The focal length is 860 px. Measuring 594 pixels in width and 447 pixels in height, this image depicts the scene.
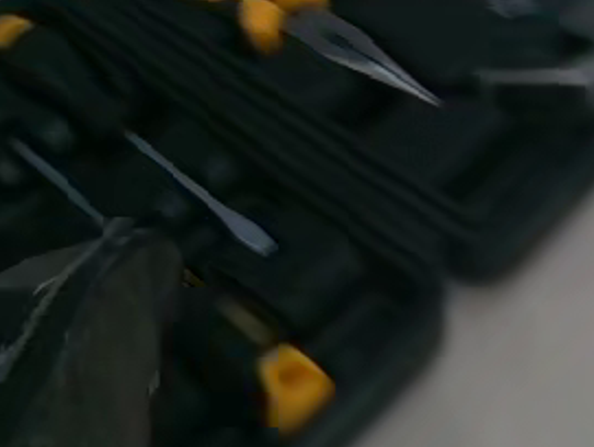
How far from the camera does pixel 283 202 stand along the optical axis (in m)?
0.27

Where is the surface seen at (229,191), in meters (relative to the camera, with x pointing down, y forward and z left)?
(-0.011, 0.278, 0.021)

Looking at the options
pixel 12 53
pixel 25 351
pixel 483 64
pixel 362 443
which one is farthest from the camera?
pixel 12 53

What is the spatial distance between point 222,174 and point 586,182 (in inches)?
4.53

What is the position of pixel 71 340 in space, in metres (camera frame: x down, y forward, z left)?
(0.009, 0.073, 0.018)

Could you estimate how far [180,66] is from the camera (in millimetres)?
311

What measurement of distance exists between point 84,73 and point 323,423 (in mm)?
171

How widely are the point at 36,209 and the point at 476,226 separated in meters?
0.15

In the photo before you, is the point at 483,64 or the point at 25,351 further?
the point at 483,64

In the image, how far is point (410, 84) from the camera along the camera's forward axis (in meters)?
0.28

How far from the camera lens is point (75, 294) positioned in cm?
7.6

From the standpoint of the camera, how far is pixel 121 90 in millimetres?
315

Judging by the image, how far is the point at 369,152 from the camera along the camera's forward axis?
0.864 ft

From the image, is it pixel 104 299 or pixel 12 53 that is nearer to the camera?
pixel 104 299

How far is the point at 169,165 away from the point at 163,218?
22mm

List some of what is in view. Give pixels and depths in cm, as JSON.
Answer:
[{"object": "case", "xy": [378, 115], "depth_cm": 27.9}]

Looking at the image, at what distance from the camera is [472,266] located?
0.792ft

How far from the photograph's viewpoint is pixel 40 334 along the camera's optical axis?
71 millimetres
